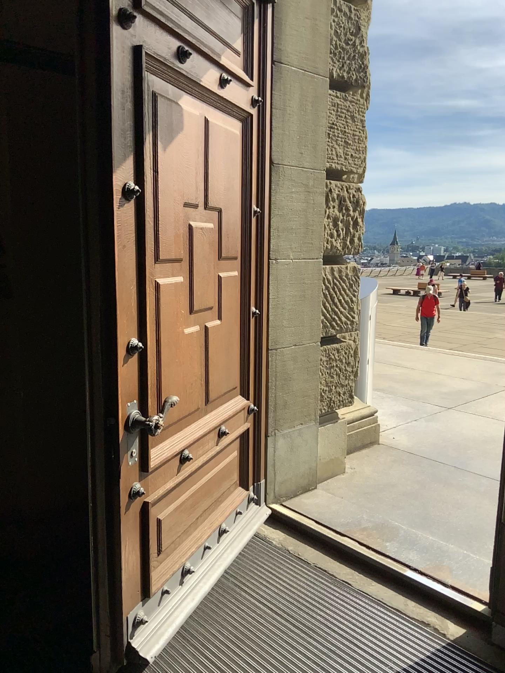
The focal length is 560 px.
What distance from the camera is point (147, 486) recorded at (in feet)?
6.67

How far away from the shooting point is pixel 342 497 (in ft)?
11.3

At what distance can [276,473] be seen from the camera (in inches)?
132

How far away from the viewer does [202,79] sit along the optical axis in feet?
7.39

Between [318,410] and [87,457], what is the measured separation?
1901 millimetres

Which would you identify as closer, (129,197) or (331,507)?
(129,197)

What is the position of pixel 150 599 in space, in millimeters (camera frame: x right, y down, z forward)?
(-384, 1023, 2119)

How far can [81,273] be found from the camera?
108 inches

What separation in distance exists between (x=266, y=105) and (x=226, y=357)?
131 centimetres

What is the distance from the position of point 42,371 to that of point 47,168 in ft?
3.17

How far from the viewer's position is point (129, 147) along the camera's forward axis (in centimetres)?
183

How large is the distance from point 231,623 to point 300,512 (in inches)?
38.6

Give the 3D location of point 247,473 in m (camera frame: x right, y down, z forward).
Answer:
(-0.02, 0.80, 3.09)

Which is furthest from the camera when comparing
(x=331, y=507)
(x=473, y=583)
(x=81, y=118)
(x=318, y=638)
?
(x=331, y=507)

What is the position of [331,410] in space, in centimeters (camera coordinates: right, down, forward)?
(53, 54, 370)

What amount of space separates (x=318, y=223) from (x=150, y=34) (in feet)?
5.38

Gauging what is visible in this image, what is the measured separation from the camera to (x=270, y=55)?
288 centimetres

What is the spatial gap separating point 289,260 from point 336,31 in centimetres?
137

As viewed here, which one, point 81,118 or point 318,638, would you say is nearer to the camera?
point 318,638

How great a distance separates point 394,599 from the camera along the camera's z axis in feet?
8.18

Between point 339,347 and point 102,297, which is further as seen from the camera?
point 339,347

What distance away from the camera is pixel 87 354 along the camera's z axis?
1.85 m

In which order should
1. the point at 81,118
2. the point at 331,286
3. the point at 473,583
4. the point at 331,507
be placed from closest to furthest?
the point at 473,583
the point at 81,118
the point at 331,507
the point at 331,286
